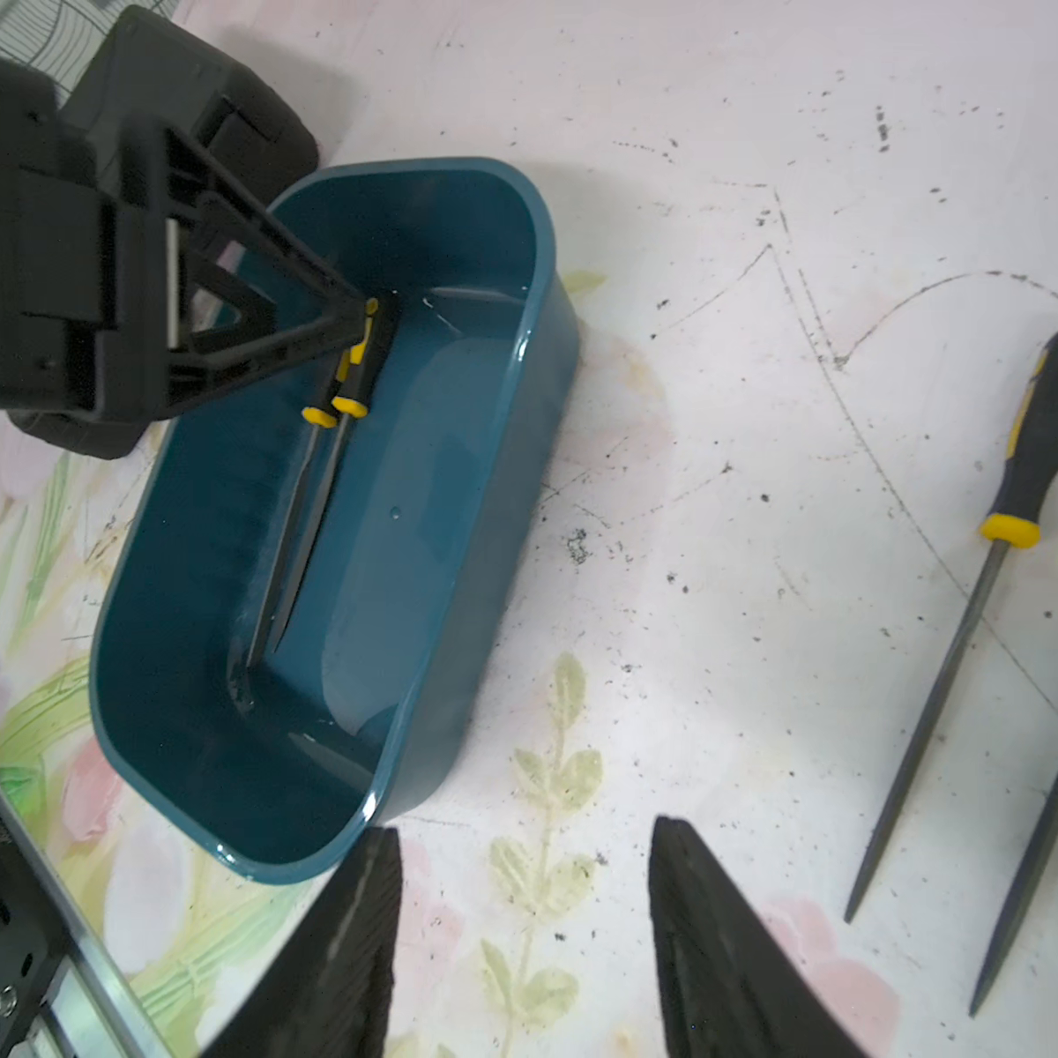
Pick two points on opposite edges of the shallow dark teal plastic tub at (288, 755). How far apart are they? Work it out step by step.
Physical size ~ 24.2 cm
Edges: (223, 861), (445, 160)
Apparent size = sqrt((445 - 223)**2 + (861 - 160)**2) = 735 px
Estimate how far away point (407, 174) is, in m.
0.234
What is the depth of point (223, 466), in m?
0.281
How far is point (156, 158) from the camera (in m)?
0.137
